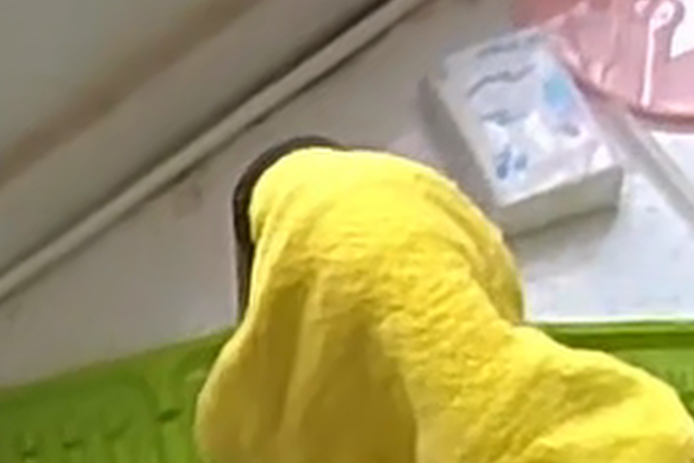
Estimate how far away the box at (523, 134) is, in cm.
67.1
